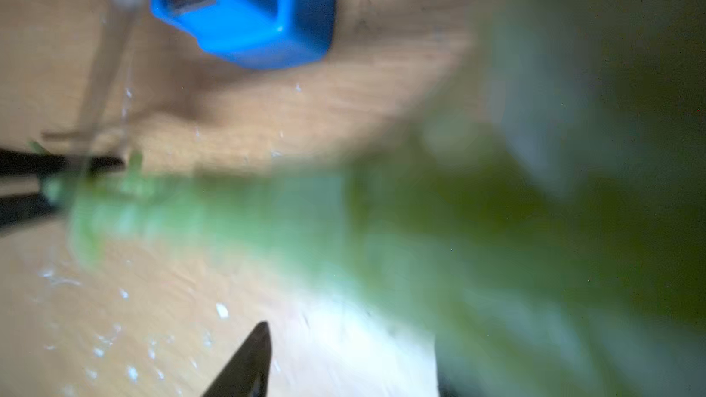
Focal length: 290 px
From the wrist cam's point of view, where is the blue tape dispenser relative to the gripper's aim, horizontally and vertically? Round it.

left: 1 inch, up: 4 inches

